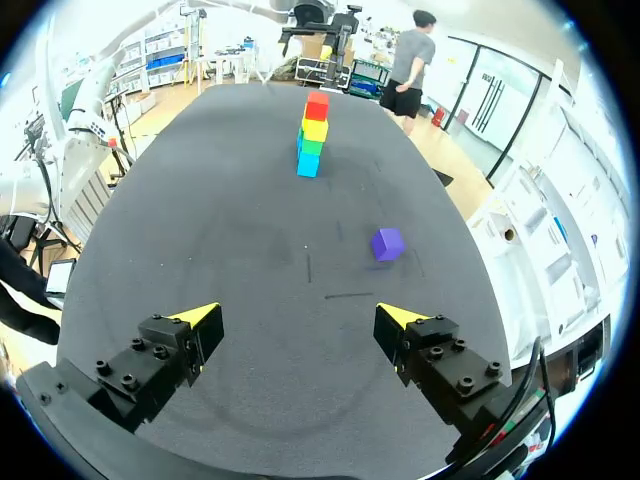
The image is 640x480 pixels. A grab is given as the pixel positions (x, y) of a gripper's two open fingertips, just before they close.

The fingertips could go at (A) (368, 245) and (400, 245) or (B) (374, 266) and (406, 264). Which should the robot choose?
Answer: A

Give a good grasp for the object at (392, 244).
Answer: [[366, 233], [404, 262]]

